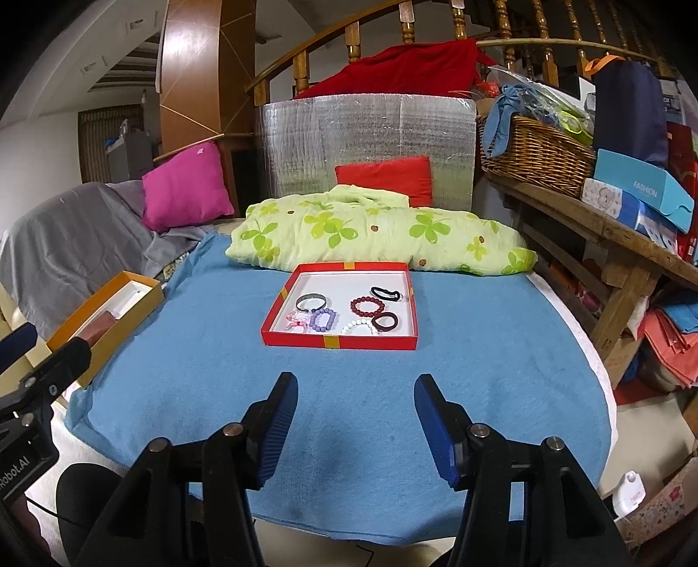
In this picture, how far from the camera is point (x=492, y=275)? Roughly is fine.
25 inches.
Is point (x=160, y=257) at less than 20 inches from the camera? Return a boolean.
False
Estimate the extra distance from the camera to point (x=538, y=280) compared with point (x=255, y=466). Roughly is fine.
22 inches.
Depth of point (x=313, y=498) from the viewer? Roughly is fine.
10 inches.
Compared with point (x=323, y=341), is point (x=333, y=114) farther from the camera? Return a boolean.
True
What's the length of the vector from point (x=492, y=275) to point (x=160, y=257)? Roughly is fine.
40 inches.
